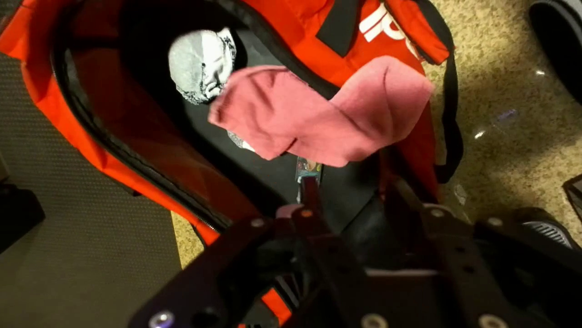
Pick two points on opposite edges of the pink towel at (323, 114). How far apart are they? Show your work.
Real size ≈ 24.9 cm
Edge pixels: (212, 123), (425, 106)
Apparent size = √((425 - 212)² + (123 - 106)²) = 214 px
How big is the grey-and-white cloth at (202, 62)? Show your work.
Real size ≈ 8.1 cm
Edge pixels: (199, 30), (207, 101)
Apparent size = √((207 - 199)² + (101 - 30)²) = 71 px
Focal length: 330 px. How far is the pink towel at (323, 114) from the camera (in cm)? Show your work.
Depth = focal length × real size / apparent size = 330 × 24.9 / 214 = 38.4 cm
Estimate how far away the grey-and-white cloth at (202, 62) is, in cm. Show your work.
Depth = focal length × real size / apparent size = 330 × 8.1 / 71 = 37.6 cm
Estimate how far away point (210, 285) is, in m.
0.09
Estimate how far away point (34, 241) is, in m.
1.82
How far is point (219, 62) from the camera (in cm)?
39.0
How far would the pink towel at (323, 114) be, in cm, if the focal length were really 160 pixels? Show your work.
Depth = focal length × real size / apparent size = 160 × 24.9 / 214 = 18.6 cm
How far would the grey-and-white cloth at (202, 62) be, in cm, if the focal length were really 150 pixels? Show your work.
Depth = focal length × real size / apparent size = 150 × 8.1 / 71 = 17.1 cm
